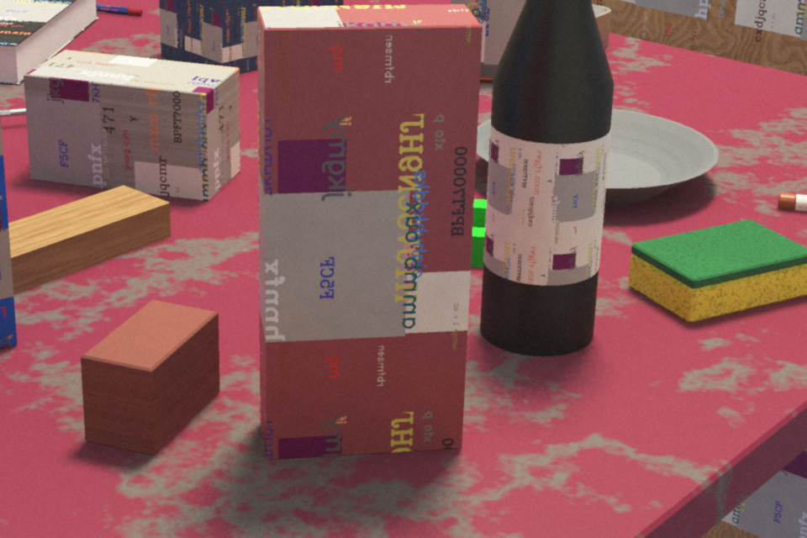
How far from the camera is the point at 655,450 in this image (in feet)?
2.452

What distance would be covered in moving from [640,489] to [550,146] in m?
0.175

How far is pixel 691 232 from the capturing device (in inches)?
36.33

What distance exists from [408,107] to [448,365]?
12.3 cm

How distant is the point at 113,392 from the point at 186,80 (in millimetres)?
339

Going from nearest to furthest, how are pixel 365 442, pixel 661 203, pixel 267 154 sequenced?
pixel 267 154 → pixel 365 442 → pixel 661 203

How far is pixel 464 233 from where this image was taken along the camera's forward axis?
699 millimetres

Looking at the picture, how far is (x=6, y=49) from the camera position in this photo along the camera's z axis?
1220mm

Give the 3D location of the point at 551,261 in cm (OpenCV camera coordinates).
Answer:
(7.4, -0.4, 81.1)

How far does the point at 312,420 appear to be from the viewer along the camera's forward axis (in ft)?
2.375

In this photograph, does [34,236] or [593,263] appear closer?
[593,263]

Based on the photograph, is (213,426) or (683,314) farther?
(683,314)

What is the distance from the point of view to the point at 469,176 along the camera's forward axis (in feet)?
2.260

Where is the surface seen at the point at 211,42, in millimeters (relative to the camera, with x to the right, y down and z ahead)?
(-149, -175, 1257)

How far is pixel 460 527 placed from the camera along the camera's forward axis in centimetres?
68.3

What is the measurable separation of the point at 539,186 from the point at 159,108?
305 millimetres

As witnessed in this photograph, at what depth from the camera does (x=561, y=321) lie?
0.826 m
